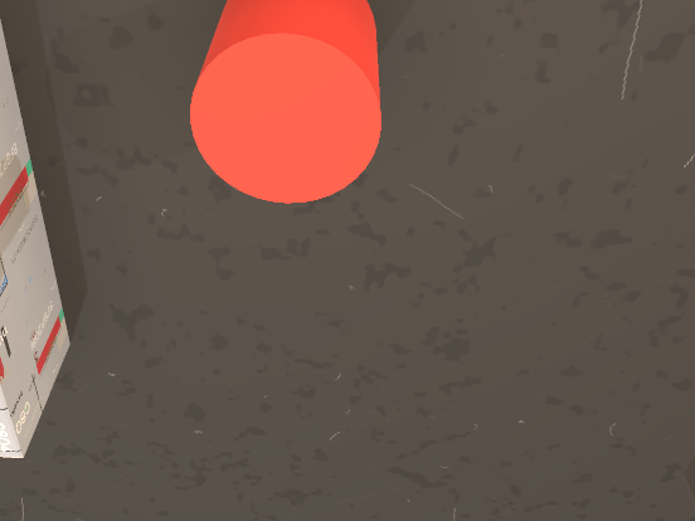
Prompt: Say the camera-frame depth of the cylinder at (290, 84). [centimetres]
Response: 17.0 cm

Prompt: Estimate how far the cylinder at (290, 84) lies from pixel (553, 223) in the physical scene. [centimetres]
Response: 12.4 cm

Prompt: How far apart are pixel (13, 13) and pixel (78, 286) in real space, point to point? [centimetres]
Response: 10.6 cm

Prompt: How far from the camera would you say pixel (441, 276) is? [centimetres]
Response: 27.3 cm

